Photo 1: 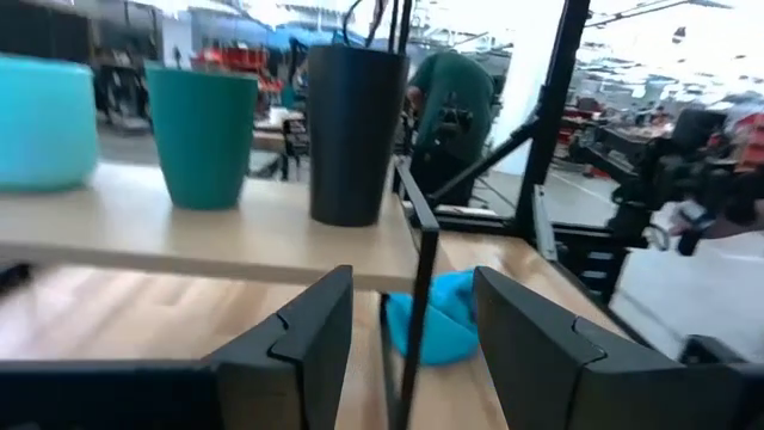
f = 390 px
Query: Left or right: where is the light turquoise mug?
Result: Left.
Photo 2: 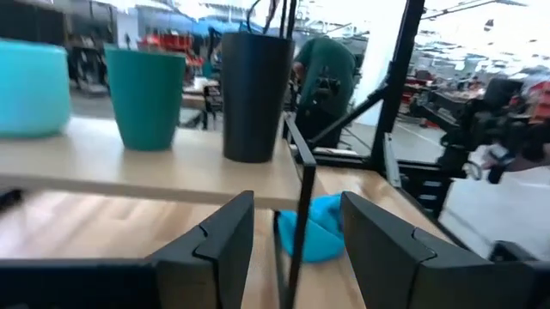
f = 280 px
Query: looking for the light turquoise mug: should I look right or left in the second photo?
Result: Left.
